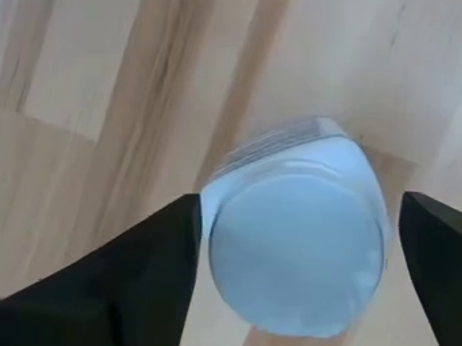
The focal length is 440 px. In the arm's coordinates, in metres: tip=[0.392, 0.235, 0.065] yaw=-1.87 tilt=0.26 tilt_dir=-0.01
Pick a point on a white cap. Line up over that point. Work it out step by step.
White cap: at (294, 250)
Spot straight below the gripper: (303, 213)
Gap right in the picture ≈ -0.002 m
Gap up in the picture ≈ -0.003 m
Picture right, in the arm's axes = (cos(yaw), sin(yaw)) = (cos(-1.87), sin(-1.87)) = (-0.295, -0.956)
Picture up, in the arm's axes = (-sin(yaw), cos(yaw)) = (0.956, -0.295)
Move = gap right × picture right + gap up × picture up = -0.002 × (-0.295, -0.956) + (-0.003) × (0.956, -0.295) = (-0.002, 0.003) m
New position = tip + move = (0.392, 0.235) + (-0.002, 0.003) = (0.390, 0.238) m
Length of the move = √((-0.002)² + 0.003²) = 0.004 m
Already lined up (within 0.02 m)? 0.004 < 0.02, so yes
